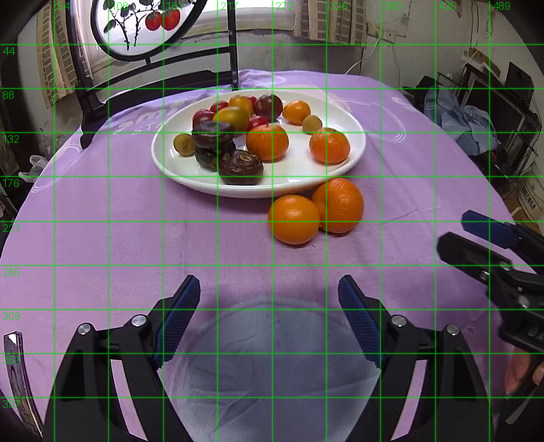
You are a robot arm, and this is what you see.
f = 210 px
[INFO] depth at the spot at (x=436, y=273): 147 millimetres.
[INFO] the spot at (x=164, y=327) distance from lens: 69 millimetres.
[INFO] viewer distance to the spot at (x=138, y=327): 64 millimetres.
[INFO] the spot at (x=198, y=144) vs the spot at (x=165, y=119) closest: The spot at (x=198, y=144).
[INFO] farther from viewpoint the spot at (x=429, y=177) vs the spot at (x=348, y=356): The spot at (x=429, y=177).
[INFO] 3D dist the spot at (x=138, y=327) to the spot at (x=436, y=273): 224 millimetres.
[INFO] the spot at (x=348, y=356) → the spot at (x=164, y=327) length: 116 millimetres.
